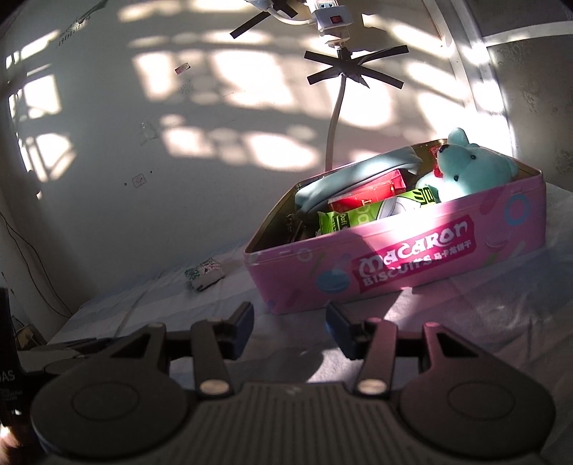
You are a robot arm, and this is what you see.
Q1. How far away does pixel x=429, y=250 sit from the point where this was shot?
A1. approximately 19.8 centimeters

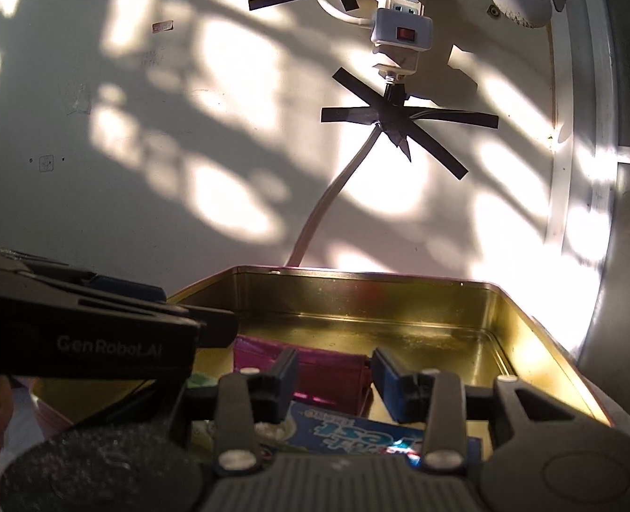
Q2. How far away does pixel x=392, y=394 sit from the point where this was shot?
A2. approximately 10.5 centimeters

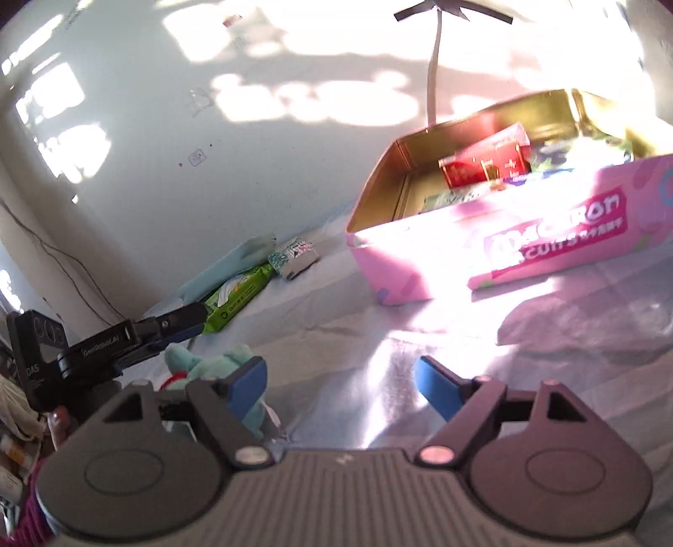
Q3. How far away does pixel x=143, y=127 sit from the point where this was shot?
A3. approximately 44.4 centimeters

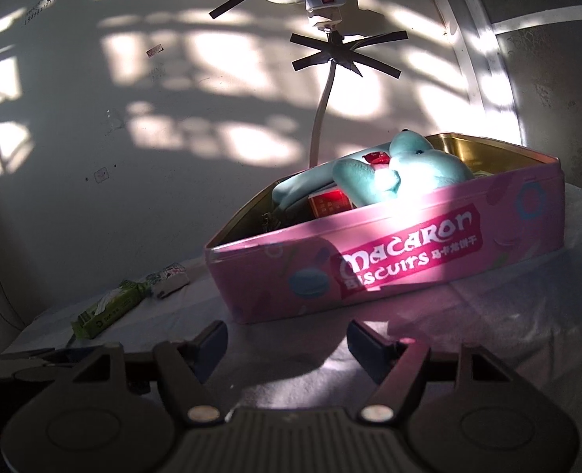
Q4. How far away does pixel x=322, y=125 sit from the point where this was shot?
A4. approximately 49.8 centimeters

